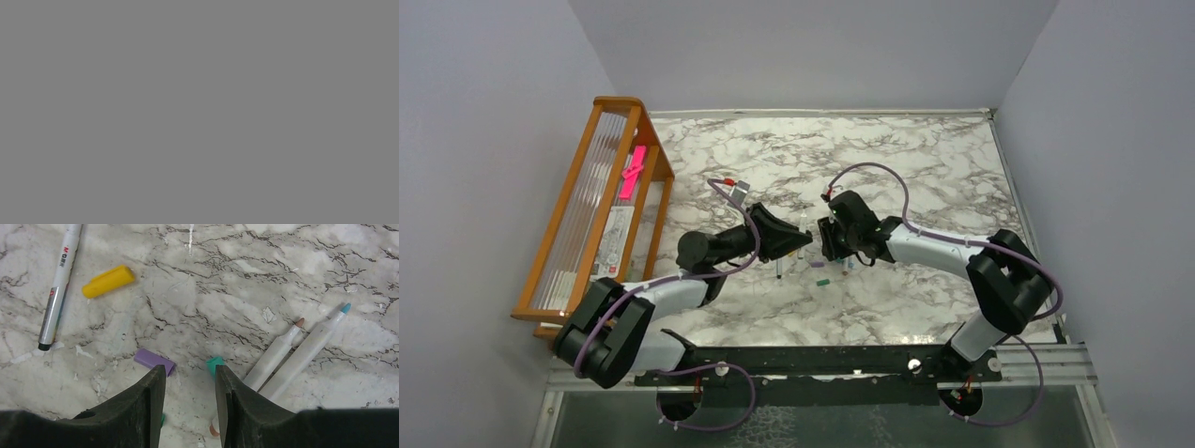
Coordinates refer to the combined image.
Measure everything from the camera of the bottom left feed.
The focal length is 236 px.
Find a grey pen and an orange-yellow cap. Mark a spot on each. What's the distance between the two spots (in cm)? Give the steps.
Grey pen: at (59, 280), depth ≈ 18.1 cm
Orange-yellow cap: at (108, 281), depth ≈ 17.5 cm
Gap in the image plane ≈ 4.1 cm
Depth gap = 18.1 - 17.5 = 0.6 cm
Total distance = sqrt(gap in the image plane^2 + depth gap^2) = sqrt(4.1^2 + 0.6^2) = 4.1 cm
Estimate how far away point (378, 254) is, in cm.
14.8
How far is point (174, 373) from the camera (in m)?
0.191
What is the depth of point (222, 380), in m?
0.113
